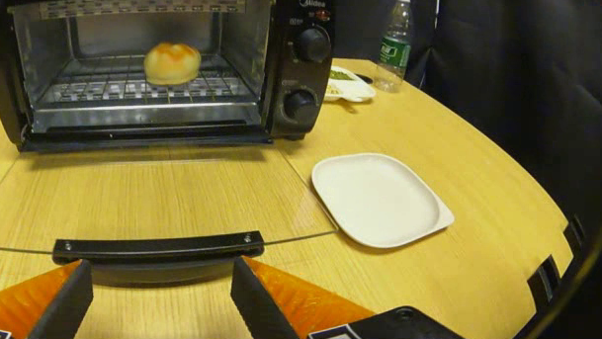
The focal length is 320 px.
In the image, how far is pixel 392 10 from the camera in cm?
50.1

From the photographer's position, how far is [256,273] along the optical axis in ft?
0.452

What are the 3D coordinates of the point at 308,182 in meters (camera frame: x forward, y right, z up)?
(0.321, 0.008, -0.015)

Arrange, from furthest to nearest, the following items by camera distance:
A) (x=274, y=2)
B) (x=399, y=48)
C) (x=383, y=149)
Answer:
(x=399, y=48) → (x=383, y=149) → (x=274, y=2)

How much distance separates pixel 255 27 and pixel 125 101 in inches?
6.66

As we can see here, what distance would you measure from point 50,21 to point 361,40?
821 mm

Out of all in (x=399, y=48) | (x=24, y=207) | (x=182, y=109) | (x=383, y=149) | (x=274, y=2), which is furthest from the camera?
(x=399, y=48)

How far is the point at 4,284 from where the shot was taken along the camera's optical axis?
0.437ft

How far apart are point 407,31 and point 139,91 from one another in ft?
1.564

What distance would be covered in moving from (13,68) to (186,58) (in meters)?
0.189

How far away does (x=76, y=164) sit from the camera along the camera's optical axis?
252 mm

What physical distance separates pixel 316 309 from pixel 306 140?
0.291 meters

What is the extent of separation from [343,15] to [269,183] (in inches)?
27.88

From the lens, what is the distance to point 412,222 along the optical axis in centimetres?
29.7

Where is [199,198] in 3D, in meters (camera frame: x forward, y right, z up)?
(0.266, -0.088, -0.030)

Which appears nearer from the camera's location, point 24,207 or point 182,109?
point 24,207

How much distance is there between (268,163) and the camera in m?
0.331

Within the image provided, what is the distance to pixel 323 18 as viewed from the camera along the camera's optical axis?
270 millimetres

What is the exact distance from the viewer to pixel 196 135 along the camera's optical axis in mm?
303

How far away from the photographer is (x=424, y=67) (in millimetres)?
916

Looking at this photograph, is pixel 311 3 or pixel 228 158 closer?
pixel 311 3

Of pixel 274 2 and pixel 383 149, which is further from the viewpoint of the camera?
pixel 383 149

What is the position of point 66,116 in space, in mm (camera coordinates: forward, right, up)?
(249, -233, 59)
